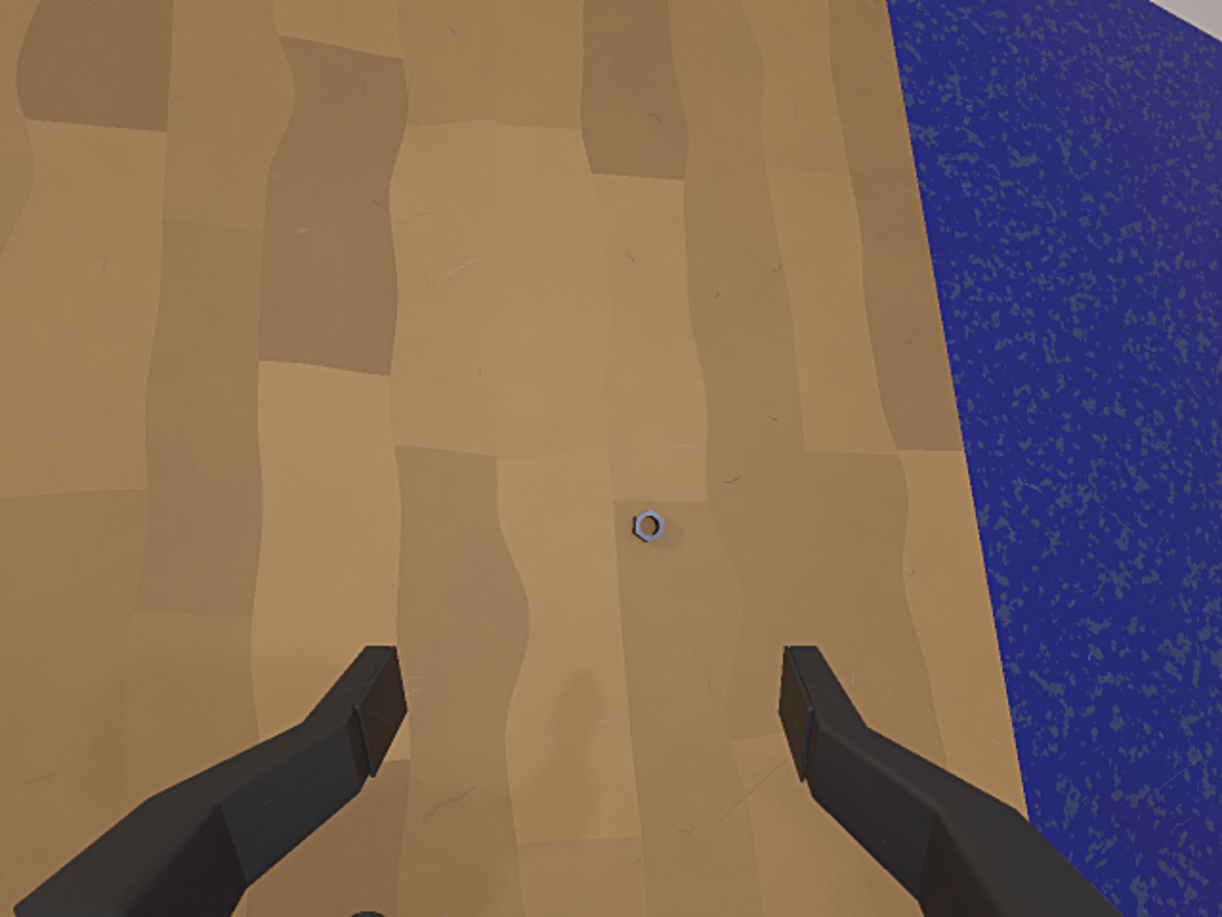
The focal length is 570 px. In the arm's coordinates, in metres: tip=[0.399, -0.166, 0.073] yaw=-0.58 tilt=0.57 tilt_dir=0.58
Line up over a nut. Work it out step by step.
Nut: pixel (657, 526)
Going straight down, the gripper lands at: (550, 633)
Offset right in the image: about 0.036 m
Offset up in the image: about 0.034 m
Image right, in the arm's axes = (cos(yaw), sin(yaw)) = (cos(-0.58), sin(-0.58)) = (0.836, -0.548)
Image up, in the arm's axes = (-sin(yaw), cos(yaw)) = (0.548, 0.836)
Move = offset right * image right + offset up * image up = 0.036 * (0.836, -0.548) + 0.034 * (0.548, 0.836) = (0.049, 0.009) m
New position = tip + move = (0.399, -0.166) + (0.049, 0.009) = (0.448, -0.157) m
Distance to move = sqrt(0.049^2 + 0.009^2) = 0.050 m
Already lined up (within 0.02 m)? 0.050 >= 0.02, so no
